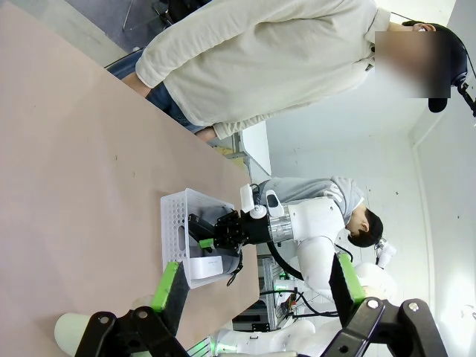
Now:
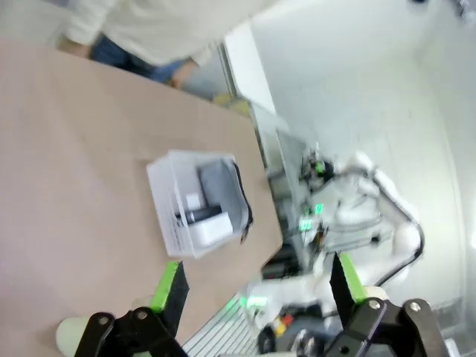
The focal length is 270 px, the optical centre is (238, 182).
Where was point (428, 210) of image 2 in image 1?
[401, 287]
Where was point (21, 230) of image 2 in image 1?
[47, 221]
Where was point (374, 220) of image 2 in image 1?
hidden
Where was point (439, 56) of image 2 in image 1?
[434, 140]
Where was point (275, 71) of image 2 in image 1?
[275, 134]
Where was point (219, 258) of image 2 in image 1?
[204, 295]
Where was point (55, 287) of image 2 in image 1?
[64, 282]
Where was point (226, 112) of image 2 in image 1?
[231, 165]
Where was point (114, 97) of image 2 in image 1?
[146, 128]
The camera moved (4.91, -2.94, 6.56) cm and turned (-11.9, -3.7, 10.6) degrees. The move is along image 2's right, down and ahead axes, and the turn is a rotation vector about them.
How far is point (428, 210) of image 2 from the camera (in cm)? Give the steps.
Match in image 1: (401, 287)
Lens distortion: too large to triangulate
Depth ≈ 277.5 cm
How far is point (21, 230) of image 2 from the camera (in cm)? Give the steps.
Match in image 1: (47, 221)
Lens distortion: too large to triangulate
Depth ≈ 27.4 cm
